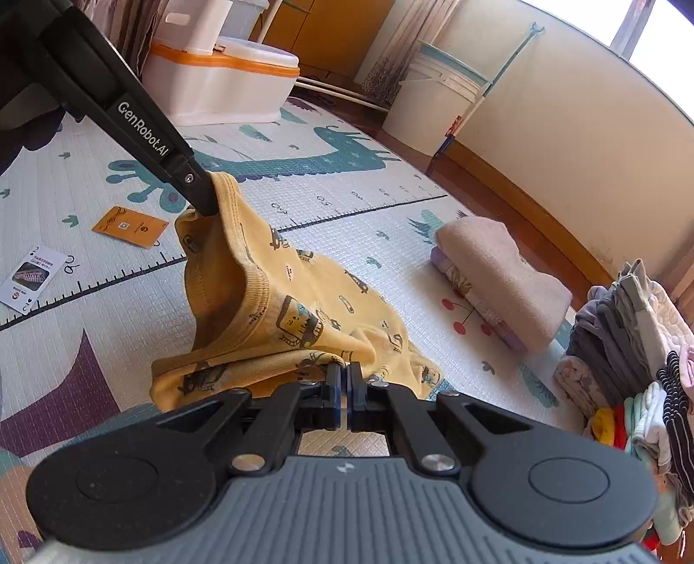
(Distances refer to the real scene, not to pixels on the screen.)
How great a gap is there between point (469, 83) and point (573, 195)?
27.14 inches

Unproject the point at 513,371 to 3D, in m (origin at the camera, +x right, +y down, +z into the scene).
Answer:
(0.263, 0.122, 0.437)

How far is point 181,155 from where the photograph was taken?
9.4 cm

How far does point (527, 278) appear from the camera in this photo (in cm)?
46.8

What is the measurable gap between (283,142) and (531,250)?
89.1cm

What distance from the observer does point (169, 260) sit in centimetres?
31.8

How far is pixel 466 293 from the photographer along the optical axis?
50.5cm

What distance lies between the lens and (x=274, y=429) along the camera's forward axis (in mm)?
68

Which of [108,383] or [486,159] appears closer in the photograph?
[108,383]

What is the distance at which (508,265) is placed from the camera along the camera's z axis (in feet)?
1.52

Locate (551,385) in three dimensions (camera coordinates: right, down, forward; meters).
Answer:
(0.363, 0.161, 0.458)

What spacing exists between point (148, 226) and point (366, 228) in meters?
0.34

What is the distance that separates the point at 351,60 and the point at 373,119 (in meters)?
0.54

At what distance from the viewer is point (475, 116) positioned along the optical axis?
131.0 cm

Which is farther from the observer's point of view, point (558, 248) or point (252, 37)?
point (558, 248)

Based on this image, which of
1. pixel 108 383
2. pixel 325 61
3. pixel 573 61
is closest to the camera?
pixel 108 383

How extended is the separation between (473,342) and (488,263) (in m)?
0.12

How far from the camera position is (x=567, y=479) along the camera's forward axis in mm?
43

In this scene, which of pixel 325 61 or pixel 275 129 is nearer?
pixel 275 129

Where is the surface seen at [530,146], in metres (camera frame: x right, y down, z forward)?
(0.874, -0.677, 1.207)

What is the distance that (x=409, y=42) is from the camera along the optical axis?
1222 mm

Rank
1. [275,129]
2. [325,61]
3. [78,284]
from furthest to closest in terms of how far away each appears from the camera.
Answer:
[325,61], [275,129], [78,284]

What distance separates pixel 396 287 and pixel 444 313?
8.5 centimetres
